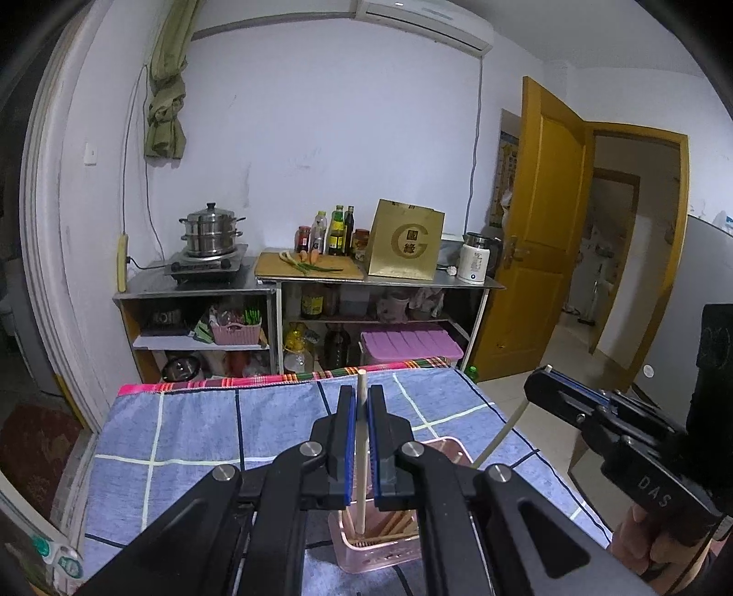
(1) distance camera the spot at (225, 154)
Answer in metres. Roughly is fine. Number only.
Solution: 1.14
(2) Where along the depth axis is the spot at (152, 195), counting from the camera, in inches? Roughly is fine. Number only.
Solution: 43
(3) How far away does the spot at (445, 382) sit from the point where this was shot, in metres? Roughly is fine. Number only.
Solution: 0.61
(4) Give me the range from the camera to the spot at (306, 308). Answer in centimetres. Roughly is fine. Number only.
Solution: 148
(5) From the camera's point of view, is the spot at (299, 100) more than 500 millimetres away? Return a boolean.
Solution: True
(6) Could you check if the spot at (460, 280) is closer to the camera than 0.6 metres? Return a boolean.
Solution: False
